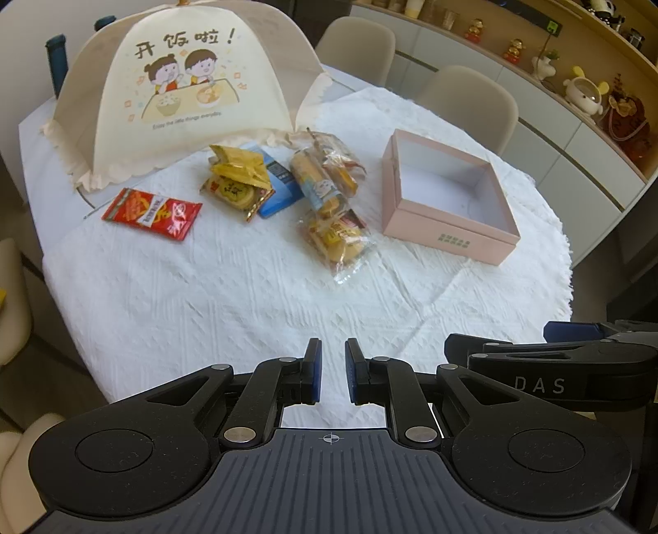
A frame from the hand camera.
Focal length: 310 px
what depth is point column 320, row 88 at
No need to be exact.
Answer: 63cm
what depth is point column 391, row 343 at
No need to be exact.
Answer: 32cm
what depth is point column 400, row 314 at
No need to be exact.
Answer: 34cm
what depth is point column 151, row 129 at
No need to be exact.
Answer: 38cm
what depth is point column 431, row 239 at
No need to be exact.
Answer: 39cm
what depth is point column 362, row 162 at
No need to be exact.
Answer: 48cm
